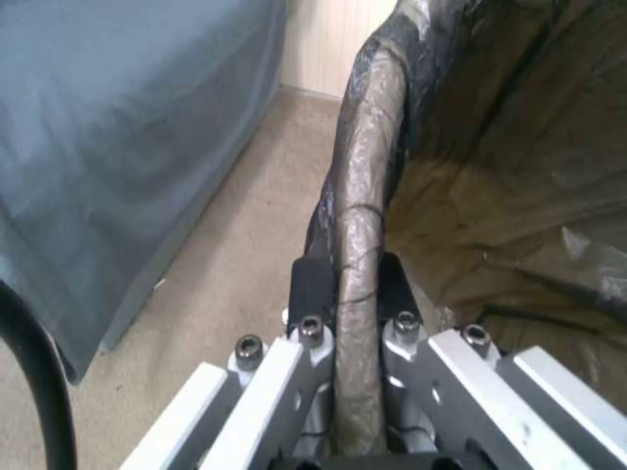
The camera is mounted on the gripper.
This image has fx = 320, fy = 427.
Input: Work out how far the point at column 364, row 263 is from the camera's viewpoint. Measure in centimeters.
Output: Estimated at 10.5 cm.
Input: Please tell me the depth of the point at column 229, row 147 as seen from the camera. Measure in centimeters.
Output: Roughly 62.4 cm.
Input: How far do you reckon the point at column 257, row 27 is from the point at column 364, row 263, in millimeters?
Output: Close to 659 mm.
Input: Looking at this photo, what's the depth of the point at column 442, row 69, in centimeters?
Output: Close to 14.4 cm.
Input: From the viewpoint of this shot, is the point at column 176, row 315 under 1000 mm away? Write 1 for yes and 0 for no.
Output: 1
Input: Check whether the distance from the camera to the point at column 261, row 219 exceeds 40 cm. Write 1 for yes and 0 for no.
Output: 1
